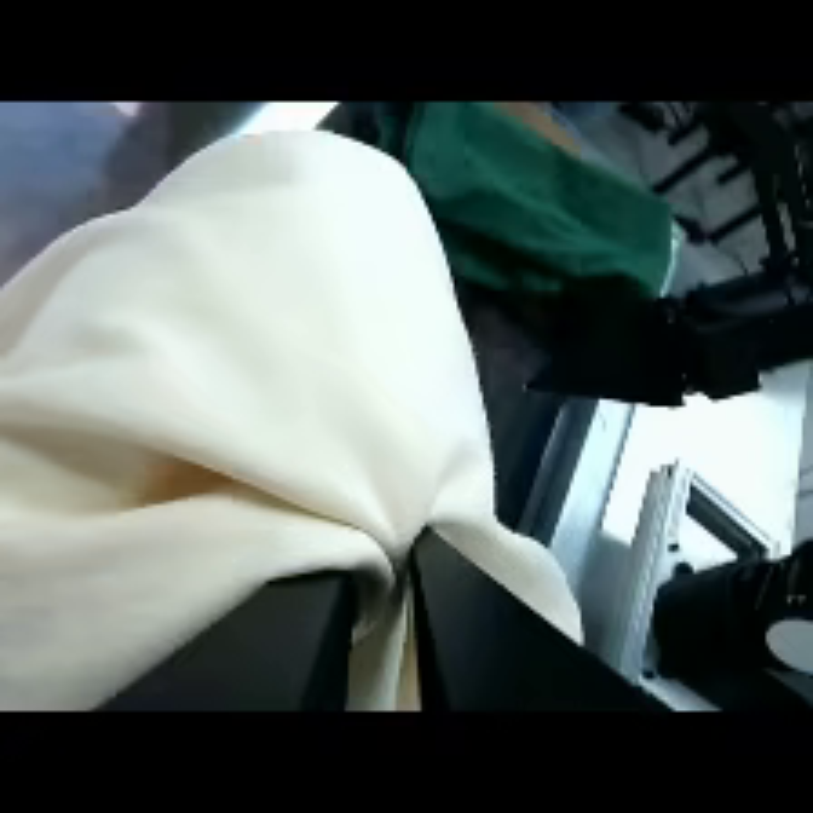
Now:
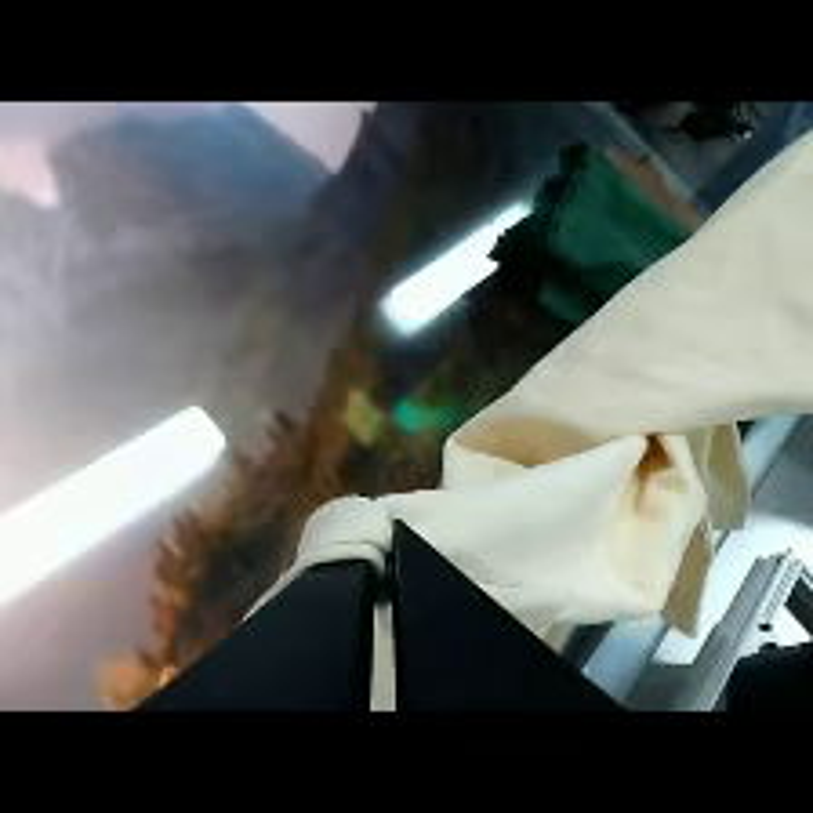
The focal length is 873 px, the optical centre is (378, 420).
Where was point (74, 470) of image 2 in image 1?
out of view
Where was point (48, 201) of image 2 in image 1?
out of view
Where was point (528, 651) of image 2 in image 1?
on the gripper
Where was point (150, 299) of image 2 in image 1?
out of view
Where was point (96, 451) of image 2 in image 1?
out of view
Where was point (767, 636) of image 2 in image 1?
[678, 556]
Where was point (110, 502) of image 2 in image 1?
out of view
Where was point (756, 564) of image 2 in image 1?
[653, 480]
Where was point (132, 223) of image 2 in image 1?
out of view
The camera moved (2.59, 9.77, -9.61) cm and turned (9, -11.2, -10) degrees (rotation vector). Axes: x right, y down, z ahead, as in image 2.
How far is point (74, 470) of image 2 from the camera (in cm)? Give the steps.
Match in image 1: out of view, so can't triangulate
Depth ≈ 53.5 cm
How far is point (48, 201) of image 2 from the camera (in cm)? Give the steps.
Match in image 1: out of view, so can't triangulate
Depth ≈ 61.4 cm
